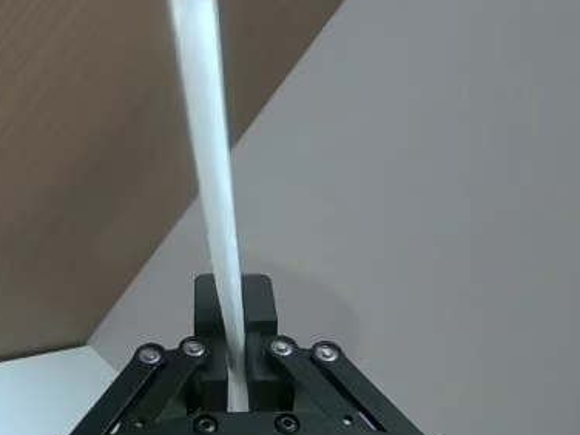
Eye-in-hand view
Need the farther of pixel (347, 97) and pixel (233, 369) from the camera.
pixel (347, 97)
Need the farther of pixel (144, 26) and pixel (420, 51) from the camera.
pixel (420, 51)
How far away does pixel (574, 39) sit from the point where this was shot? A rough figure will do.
681 mm
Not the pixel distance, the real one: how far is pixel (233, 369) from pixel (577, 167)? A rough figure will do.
601 mm
